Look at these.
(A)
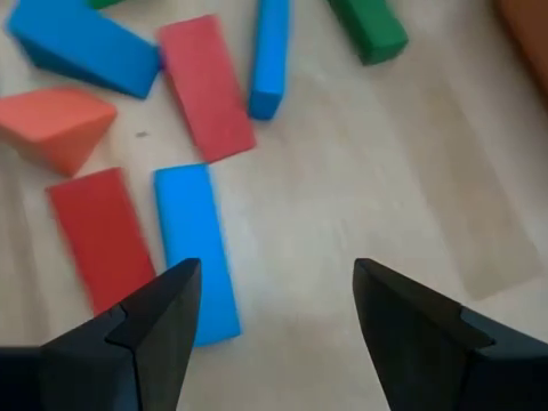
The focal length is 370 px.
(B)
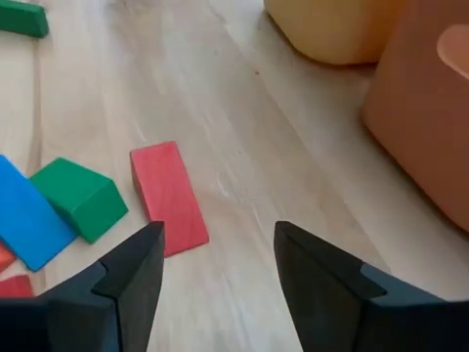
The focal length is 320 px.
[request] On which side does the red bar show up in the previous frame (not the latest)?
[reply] Left.
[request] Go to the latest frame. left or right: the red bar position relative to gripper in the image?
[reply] Left.
